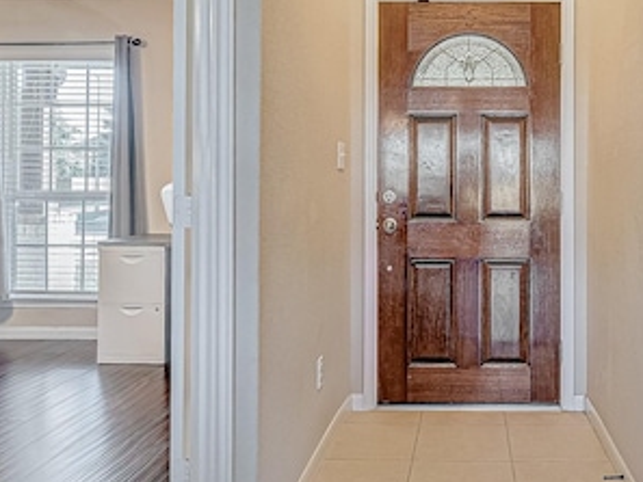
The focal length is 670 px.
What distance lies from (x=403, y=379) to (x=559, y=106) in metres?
1.52

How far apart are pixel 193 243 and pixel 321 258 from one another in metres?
0.98

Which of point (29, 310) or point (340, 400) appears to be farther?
point (29, 310)

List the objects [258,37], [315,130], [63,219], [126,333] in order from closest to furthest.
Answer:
[258,37] < [315,130] < [126,333] < [63,219]

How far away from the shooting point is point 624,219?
229 centimetres

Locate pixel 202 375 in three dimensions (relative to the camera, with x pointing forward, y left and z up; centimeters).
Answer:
(184, 28, -33)

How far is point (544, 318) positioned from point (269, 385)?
5.35 ft

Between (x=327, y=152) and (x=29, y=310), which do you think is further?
(x=29, y=310)

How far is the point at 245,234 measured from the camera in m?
1.86

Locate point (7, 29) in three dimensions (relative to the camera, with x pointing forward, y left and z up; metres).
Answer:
(5.27, 2.19, 1.54)

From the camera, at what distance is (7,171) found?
555 cm

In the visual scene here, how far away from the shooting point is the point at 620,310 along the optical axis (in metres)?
2.39

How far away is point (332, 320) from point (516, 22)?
1636mm

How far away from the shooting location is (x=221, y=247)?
1.80 meters

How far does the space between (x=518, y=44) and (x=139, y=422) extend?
2537 millimetres

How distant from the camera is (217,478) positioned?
1.87m

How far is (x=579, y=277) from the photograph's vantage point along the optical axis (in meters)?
3.10

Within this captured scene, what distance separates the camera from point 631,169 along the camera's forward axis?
2188mm

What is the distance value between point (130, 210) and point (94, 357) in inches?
38.4

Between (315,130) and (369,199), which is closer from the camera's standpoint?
(315,130)

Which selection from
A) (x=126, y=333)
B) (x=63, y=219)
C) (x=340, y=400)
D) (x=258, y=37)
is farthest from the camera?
(x=63, y=219)

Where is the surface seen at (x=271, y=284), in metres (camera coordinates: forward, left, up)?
(2.08, 0.13, -0.12)

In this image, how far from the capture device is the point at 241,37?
1.80 meters
